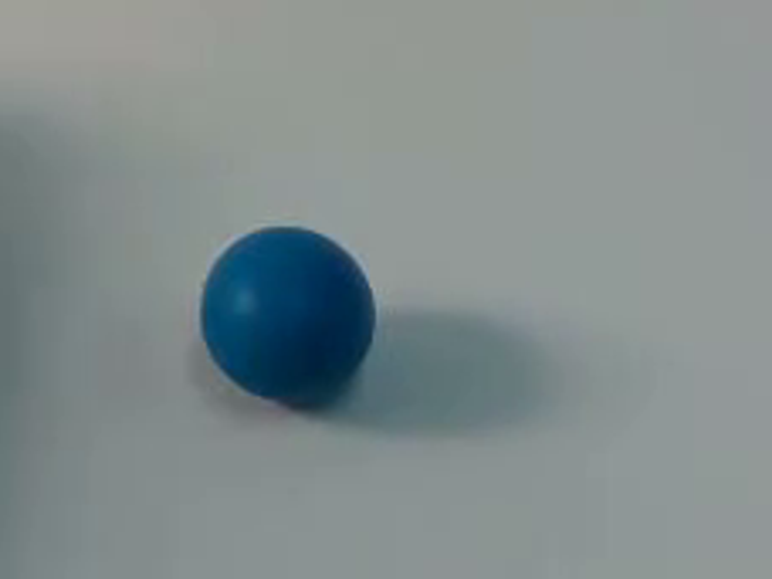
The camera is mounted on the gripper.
Could a parallel gripper set to 2 cm close around the ball? Return a boolean. -> False
What's the depth of the ball in this frame? -> 49.6 cm.
